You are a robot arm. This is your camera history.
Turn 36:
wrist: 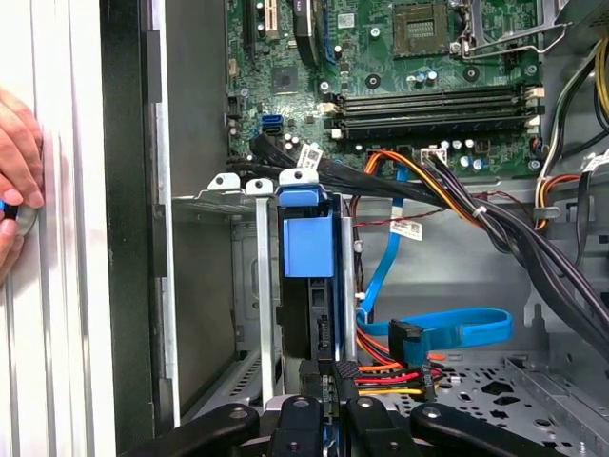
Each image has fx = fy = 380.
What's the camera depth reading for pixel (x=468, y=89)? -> Somewhere near 28.4cm.
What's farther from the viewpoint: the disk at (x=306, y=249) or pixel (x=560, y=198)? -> Probably pixel (x=560, y=198).
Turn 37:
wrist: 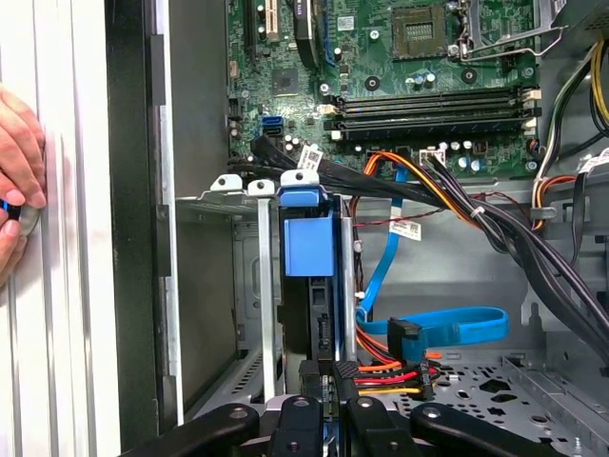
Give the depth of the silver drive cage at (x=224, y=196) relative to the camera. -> Close to 18.3cm.
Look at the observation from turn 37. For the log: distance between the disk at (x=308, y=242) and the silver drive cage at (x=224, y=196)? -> roughly 4.8cm
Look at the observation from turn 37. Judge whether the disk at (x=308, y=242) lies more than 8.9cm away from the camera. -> Yes.
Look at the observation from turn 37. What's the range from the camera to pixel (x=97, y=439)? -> The depth is 35.5cm.
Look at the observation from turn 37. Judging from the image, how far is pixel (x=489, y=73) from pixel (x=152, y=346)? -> It comes to 30.2cm.
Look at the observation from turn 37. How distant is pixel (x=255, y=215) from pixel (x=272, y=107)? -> About 9.2cm.
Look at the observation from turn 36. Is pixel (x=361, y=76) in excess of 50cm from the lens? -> No.
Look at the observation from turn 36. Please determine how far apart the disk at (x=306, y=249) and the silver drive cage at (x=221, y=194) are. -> Around 4.8cm, point to point.
